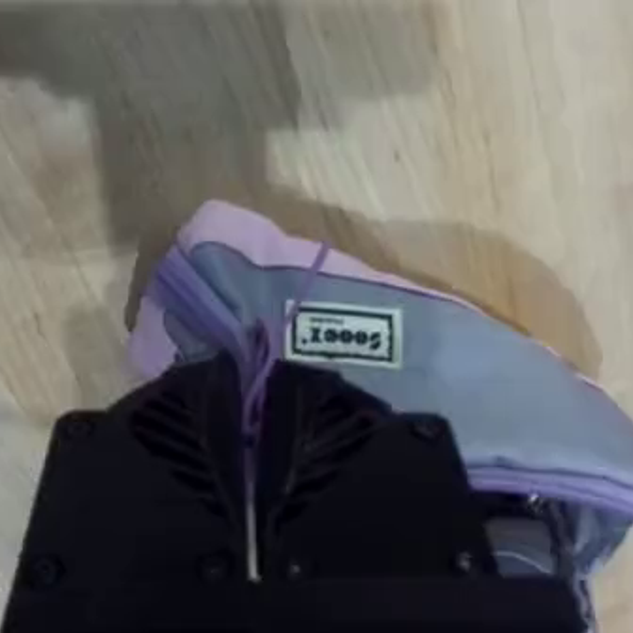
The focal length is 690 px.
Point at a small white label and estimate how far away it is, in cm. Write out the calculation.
Position in the image: (345, 336)
Edges: (288, 330), (401, 338)
Span in pixels = √((401 − 288)² + (338 − 330)²) = 113 px
Real span ≈ 3.6 cm
Distance from the camera = focal length × real span / span in pixels = 690 × 3.6 / 113 = 22.0 cm
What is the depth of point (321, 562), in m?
0.129
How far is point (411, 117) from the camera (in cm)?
25.6
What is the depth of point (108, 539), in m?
0.133
